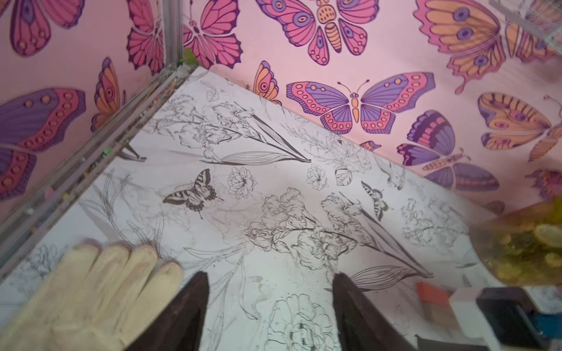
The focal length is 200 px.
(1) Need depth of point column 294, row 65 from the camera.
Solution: about 48.0 cm
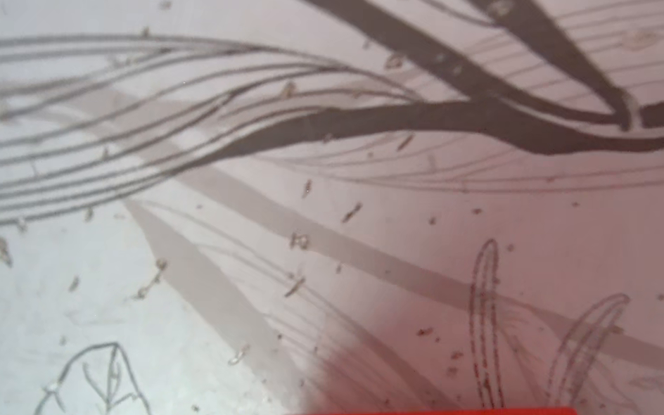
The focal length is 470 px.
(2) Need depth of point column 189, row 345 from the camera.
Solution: about 11.5 cm
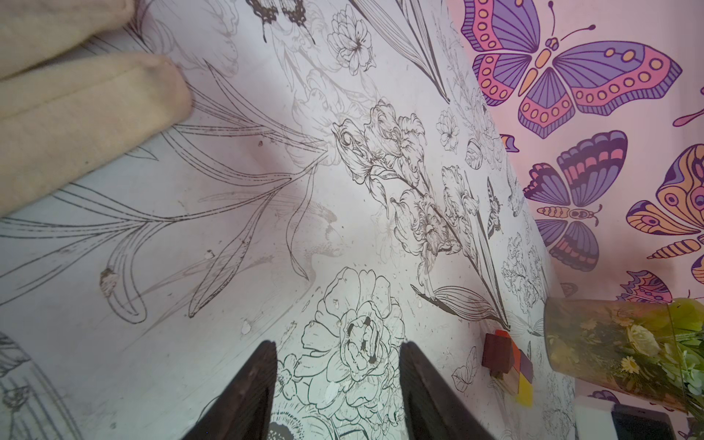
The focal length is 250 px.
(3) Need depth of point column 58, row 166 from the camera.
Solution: about 9.7 cm
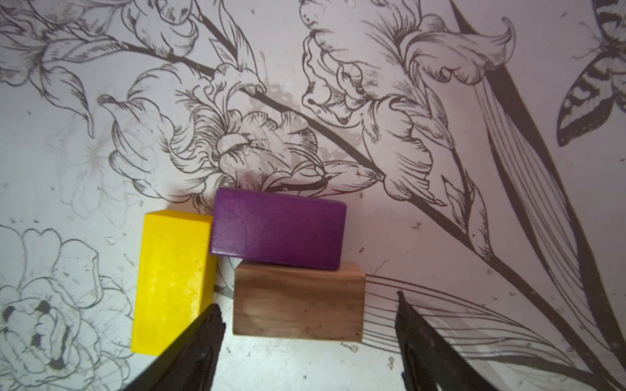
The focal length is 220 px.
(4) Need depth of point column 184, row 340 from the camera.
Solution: about 7.4 cm
